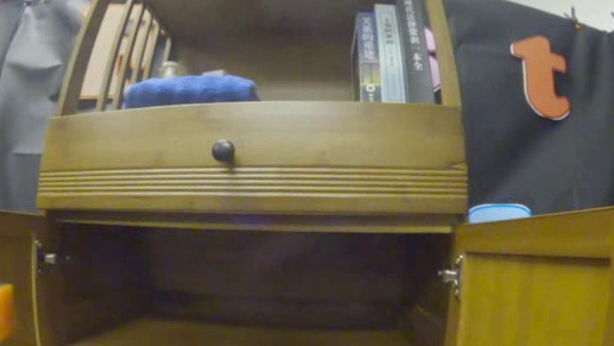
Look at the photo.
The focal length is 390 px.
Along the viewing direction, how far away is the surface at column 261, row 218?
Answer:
0.298 m
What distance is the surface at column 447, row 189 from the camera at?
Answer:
0.292 m
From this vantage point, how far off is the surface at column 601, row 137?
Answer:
0.769 m
